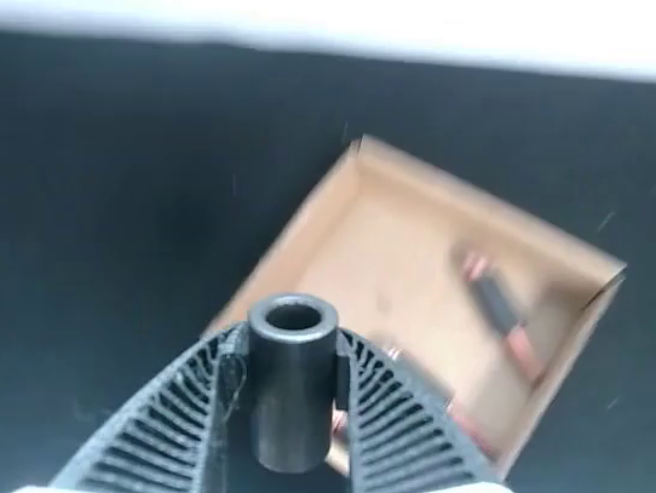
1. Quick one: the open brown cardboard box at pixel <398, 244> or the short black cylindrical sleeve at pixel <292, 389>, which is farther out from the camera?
open brown cardboard box
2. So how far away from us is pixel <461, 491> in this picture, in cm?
8.1
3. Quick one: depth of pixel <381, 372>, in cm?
11.4
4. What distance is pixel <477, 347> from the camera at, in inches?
12.8
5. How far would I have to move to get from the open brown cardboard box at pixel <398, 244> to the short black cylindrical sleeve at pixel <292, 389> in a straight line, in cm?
25.0
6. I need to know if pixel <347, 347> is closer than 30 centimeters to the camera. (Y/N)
Y
